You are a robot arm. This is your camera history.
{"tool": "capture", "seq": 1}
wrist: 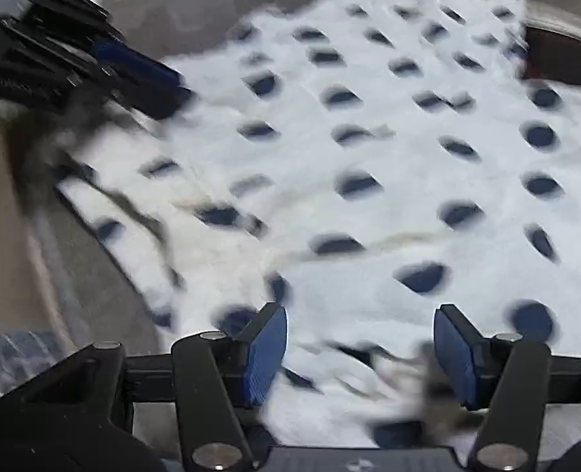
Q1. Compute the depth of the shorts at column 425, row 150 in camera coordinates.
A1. 25.7 cm.

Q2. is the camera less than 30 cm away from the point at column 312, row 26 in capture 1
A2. No.

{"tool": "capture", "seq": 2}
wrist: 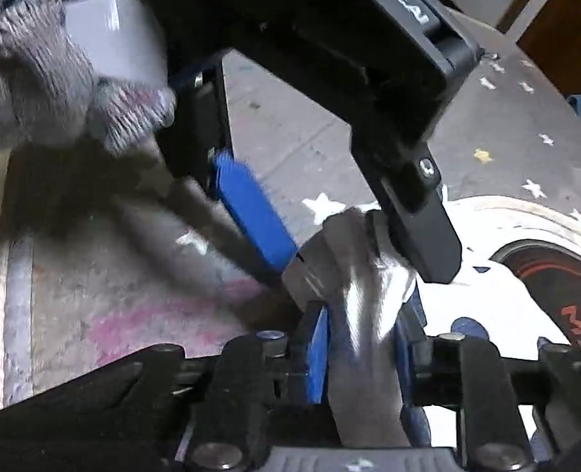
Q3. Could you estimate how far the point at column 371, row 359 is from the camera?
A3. 13.4 cm.

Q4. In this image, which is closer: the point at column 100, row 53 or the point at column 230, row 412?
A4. The point at column 230, row 412.

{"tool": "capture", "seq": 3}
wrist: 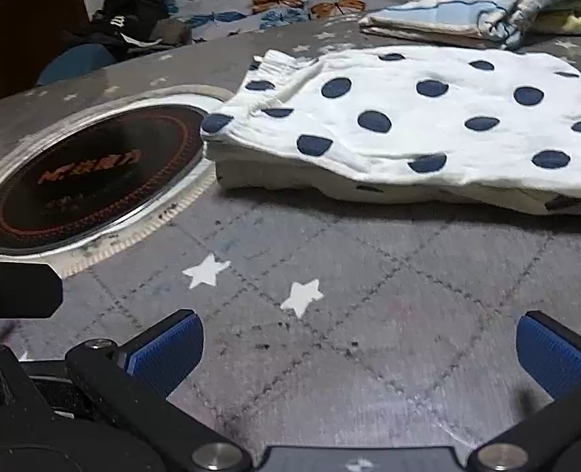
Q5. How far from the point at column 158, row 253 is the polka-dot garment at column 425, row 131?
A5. 16.6 cm.

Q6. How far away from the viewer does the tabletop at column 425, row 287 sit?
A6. 20.9 cm.

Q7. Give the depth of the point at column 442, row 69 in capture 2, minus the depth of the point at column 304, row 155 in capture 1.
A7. -16.0 cm.

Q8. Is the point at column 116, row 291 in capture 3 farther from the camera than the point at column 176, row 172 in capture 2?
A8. Yes.

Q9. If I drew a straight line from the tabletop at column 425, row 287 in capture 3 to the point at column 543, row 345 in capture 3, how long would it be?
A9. 9.8 cm.

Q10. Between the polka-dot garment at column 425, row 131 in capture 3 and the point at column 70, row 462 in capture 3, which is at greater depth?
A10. The polka-dot garment at column 425, row 131 in capture 3.

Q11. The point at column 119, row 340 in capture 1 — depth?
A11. 20.5 cm.

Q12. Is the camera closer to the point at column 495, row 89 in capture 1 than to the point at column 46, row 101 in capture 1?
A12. No.

